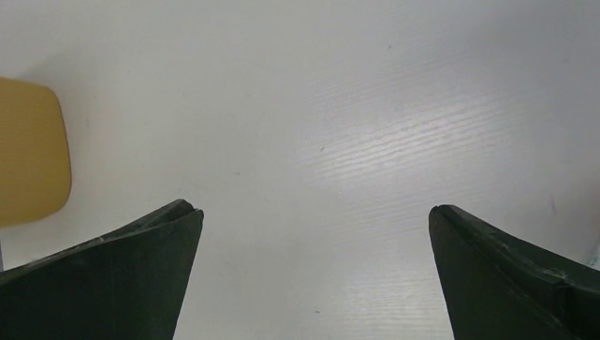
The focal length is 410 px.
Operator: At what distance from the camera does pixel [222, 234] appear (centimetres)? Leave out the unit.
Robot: 46.6
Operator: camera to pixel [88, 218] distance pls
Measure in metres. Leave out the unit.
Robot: 0.579
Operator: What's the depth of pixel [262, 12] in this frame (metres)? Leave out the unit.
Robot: 0.434
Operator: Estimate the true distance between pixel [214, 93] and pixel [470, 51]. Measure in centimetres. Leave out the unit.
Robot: 27.7
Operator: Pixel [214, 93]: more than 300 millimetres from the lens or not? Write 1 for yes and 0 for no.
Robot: 1
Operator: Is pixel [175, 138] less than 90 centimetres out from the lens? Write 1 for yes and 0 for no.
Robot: 1
